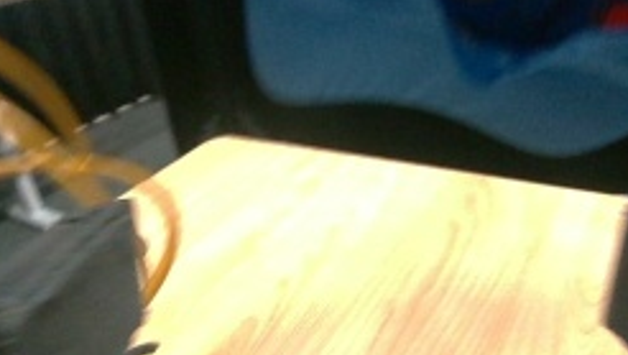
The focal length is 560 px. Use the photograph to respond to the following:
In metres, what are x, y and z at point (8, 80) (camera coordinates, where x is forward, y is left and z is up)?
(2.120, 1.146, 0.362)

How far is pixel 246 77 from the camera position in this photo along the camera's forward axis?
1603 mm

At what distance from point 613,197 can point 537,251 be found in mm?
120

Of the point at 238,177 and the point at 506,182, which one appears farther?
the point at 238,177

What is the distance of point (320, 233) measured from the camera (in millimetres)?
510

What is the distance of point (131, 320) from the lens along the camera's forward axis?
88mm

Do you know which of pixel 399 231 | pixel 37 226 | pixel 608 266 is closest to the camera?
pixel 608 266

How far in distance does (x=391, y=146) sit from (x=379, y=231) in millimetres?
1073

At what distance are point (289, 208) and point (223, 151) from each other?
0.575ft

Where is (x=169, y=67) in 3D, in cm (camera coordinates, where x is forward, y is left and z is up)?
(156.5, 39.9, 30.2)

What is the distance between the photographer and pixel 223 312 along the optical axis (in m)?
0.43

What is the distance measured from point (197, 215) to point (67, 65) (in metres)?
2.07

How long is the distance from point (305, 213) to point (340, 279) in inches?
4.42

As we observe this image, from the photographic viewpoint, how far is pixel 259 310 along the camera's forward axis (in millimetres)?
423

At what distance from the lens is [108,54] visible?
8.257 ft

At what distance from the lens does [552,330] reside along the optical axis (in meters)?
0.37

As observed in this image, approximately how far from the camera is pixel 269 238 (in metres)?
0.51

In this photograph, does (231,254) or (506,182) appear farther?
(506,182)

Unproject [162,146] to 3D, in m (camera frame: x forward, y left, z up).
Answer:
(2.275, 0.616, 0.122)

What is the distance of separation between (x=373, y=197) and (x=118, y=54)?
228.8cm

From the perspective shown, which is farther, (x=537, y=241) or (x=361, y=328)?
(x=537, y=241)

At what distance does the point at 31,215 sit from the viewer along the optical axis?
1.79m

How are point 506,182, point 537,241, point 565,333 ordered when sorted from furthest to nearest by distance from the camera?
point 506,182
point 537,241
point 565,333
